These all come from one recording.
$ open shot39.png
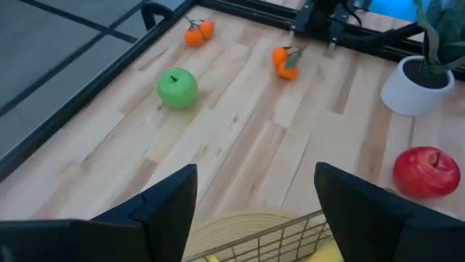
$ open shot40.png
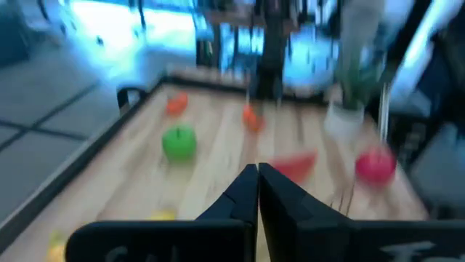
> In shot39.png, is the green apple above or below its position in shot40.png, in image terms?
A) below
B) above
B) above
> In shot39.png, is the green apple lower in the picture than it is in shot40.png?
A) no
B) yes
A) no
